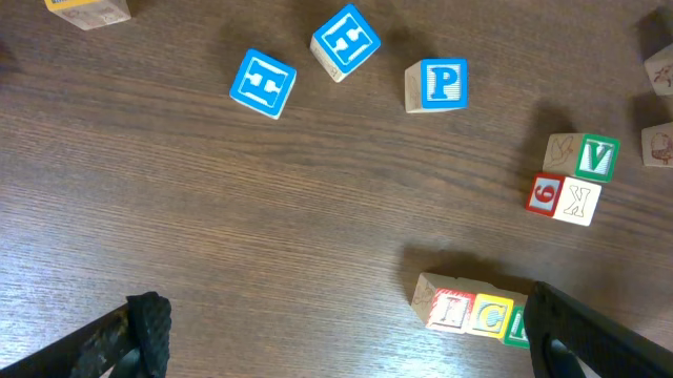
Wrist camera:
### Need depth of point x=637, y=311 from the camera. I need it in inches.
About 11.5 inches.

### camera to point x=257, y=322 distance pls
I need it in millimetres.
About 248 millimetres.

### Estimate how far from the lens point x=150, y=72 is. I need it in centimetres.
About 21.7 centimetres.

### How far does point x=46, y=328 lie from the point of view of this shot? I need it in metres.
About 0.228 metres.

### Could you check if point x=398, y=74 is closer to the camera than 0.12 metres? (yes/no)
No.

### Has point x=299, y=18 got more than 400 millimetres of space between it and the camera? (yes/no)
No.

